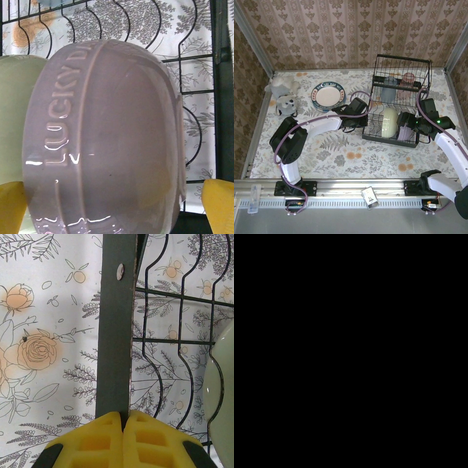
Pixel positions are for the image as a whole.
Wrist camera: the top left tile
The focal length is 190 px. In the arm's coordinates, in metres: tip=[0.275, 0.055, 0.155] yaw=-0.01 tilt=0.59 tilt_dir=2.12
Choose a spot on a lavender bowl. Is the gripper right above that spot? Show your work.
Lavender bowl: pixel (110, 127)
Going straight down, the gripper lands at: (114, 189)
Offset right in the image ≈ 0.006 m (measured in the arm's xy plane; from this camera angle, the point appears left of the landing spot)
Offset up in the image ≈ 0.030 m
Image right, in the arm's axes = (cos(yaw), sin(yaw)) = (cos(-0.01), sin(-0.01)) = (1.000, -0.010)
Image up, in the arm's axes = (-sin(yaw), cos(yaw)) = (0.010, 1.000)
Move = offset right × image right + offset up × image up = 0.006 × (1.000, -0.010) + 0.030 × (0.010, 1.000) = (0.006, 0.030) m
Goal = tip + move = (0.275, 0.055) + (0.006, 0.030) = (0.281, 0.085) m
Distance to move = √(0.006² + 0.030²) = 0.031 m
Lined up (within 0.02 m)? 0.031 ≥ 0.02, so no
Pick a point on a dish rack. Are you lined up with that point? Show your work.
Dish rack: pixel (221, 122)
Going straight down, the gripper lands at: (114, 189)
Offset right in the image ≈ 0.074 m
Offset up in the image ≈ 0.034 m
Image right, in the arm's axes = (cos(yaw), sin(yaw)) = (cos(-0.01), sin(-0.01)) = (1.000, -0.010)
Image up, in the arm's axes = (-sin(yaw), cos(yaw)) = (0.010, 1.000)
Move = offset right × image right + offset up × image up = 0.074 × (1.000, -0.010) + 0.034 × (0.010, 1.000) = (0.074, 0.033) m
Goal = tip + move = (0.275, 0.055) + (0.074, 0.033) = (0.349, 0.088) m
Distance to move = √(0.074² + 0.033²) = 0.081 m
Lined up (within 0.02 m)? 0.081 ≥ 0.02, so no
